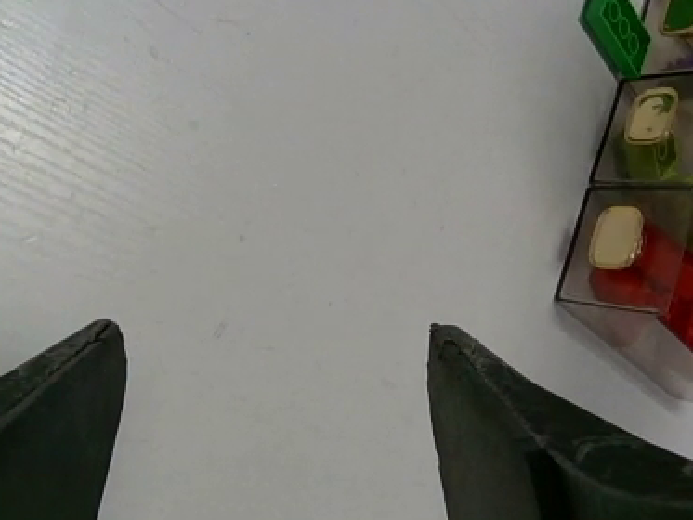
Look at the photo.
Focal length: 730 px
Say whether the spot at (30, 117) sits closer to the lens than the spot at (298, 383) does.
yes
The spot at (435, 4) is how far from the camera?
The distance between the lens and the spot at (435, 4) is 352 mm.
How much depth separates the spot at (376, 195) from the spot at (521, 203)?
The extra depth of the spot at (521, 203) over the spot at (376, 195) is 84 mm.
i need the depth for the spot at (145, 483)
From the lens, the spot at (145, 483) is about 262 mm away.
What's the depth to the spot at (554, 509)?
The camera is separated from the spot at (554, 509) by 76 mm.
